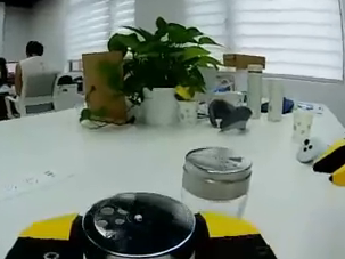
Subtracting the depth of the long white table at pixel (111, 153) from that of the surface at (143, 85) gives 23 cm.
The depth of the potted plant at pixel (162, 69) is 74 cm.
Along the camera's viewing axis, the surface at (38, 110) is 223 cm out.
distance from the potted plant at pixel (162, 69) to the long white table at pixel (111, 153) is roughly 34 cm
Of the surface at (1, 21) and the surface at (74, 90), the more distant from the viewpoint is the surface at (1, 21).
